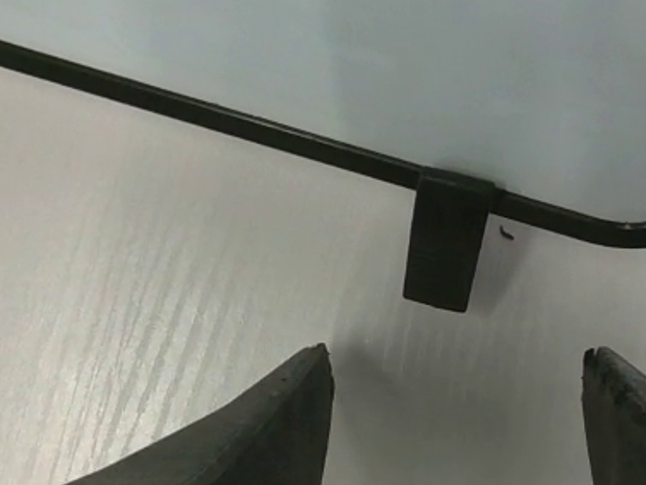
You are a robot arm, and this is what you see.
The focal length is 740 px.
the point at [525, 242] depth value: 0.158 m
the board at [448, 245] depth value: 0.134 m
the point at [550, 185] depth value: 0.124 m
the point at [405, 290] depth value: 0.155 m
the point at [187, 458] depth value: 0.093 m
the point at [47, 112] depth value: 0.175 m
